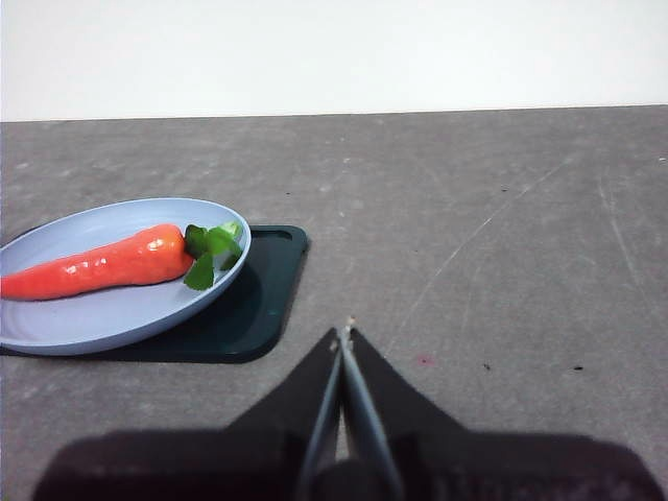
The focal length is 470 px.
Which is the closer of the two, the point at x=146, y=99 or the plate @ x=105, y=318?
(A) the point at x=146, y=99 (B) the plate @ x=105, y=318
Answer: B
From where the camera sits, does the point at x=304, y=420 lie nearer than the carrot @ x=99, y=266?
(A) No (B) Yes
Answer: B
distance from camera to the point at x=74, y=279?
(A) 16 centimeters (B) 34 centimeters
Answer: B
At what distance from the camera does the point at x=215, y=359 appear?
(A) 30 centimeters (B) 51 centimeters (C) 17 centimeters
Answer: A
